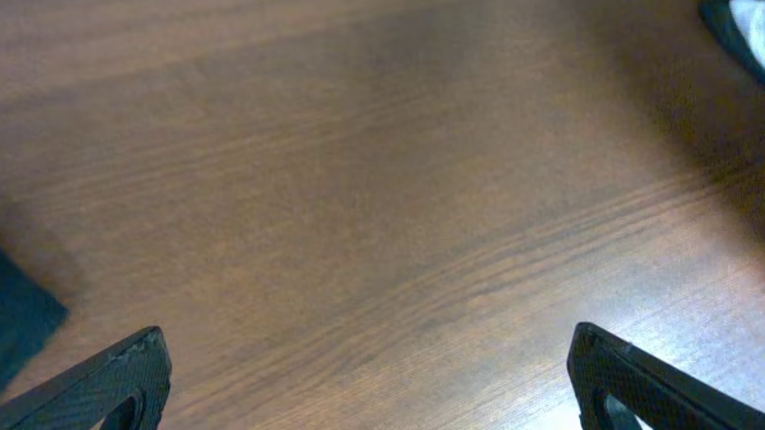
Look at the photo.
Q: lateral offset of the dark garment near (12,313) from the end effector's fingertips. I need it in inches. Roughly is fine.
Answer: Left 9 inches.
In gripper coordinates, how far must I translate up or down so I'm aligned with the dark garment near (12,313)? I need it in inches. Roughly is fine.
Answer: Down 4 inches.
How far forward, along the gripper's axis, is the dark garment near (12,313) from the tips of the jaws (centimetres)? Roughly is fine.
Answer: 12 centimetres.
